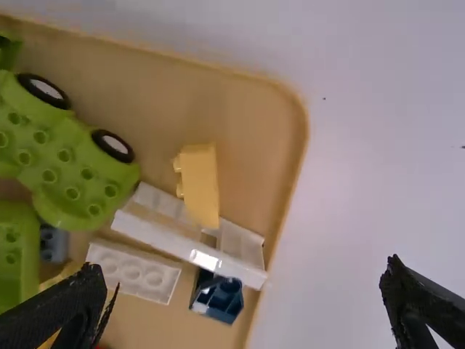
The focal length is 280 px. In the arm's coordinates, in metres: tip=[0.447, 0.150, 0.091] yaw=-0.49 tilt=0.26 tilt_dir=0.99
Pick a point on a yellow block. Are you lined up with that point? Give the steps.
Yellow block: at (198, 183)
Spot straight below the gripper: (236, 195)
Error right in the picture ~ -0.024 m
Error up in the picture ~ 0.015 m
Picture right, in the arm's axes = (cos(yaw), sin(yaw)) = (cos(-0.49), sin(-0.49)) = (0.882, -0.471)
Picture up, in the arm's axes = (-sin(yaw), cos(yaw)) = (0.471, 0.882)
Move = error right * picture right + error up * picture up = -0.024 * (0.882, -0.471) + 0.015 * (0.471, 0.882) = (-0.014, 0.025) m
Target = tip + move = (0.447, 0.150) + (-0.014, 0.025) = (0.433, 0.175) m
Length of the move = sqrt((-0.014)**2 + 0.025**2) = 0.029 m
Lined up (within 0.02 m)? 0.029 >= 0.02, so no
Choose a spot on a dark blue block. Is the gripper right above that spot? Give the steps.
Dark blue block: at (218, 297)
Spot straight below the gripper: (236, 195)
Error right in the picture ~ -0.014 m
Error up in the picture ~ -0.063 m
Picture right, in the arm's axes = (cos(yaw), sin(yaw)) = (cos(-0.49), sin(-0.49)) = (0.882, -0.471)
Picture up, in the arm's axes = (-sin(yaw), cos(yaw)) = (0.471, 0.882)
Move = error right * picture right + error up * picture up = -0.014 * (0.882, -0.471) + (-0.063) * (0.471, 0.882) = (-0.042, -0.049) m
Target = tip + move = (0.447, 0.150) + (-0.042, -0.049) = (0.405, 0.101) m
Length of the move = sqrt((-0.042)**2 + (-0.049)**2) = 0.065 m
Lined up (within 0.02 m)? 0.065 >= 0.02, so no
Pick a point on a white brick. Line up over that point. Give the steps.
White brick: at (134, 271)
Spot straight below the gripper: (236, 195)
Error right in the picture ~ -0.076 m
Error up in the picture ~ -0.054 m
Picture right, in the arm's axes = (cos(yaw), sin(yaw)) = (cos(-0.49), sin(-0.49)) = (0.882, -0.471)
Picture up, in the arm's axes = (-sin(yaw), cos(yaw)) = (0.471, 0.882)
Move = error right * picture right + error up * picture up = -0.076 * (0.882, -0.471) + (-0.054) * (0.471, 0.882) = (-0.092, -0.012) m
Target = tip + move = (0.447, 0.150) + (-0.092, -0.012) = (0.355, 0.138) m
Length of the move = sqrt((-0.092)**2 + (-0.012)**2) = 0.093 m
Lined up before moving (within 0.02 m)? 0.093 >= 0.02, so no
